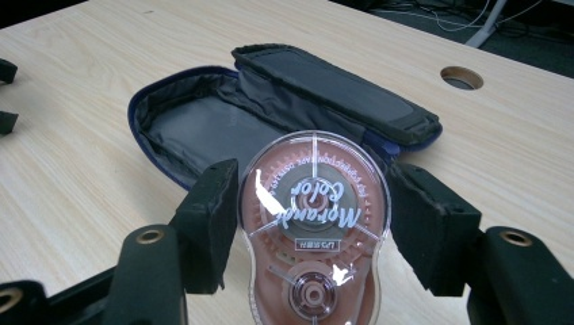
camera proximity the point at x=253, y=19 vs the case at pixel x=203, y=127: the case at pixel x=203, y=127
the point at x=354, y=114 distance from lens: 9.5 inches
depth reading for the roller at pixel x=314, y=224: 3.3 inches
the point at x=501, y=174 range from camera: 10.3 inches
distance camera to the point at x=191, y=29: 16.6 inches
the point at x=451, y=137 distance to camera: 11.5 inches
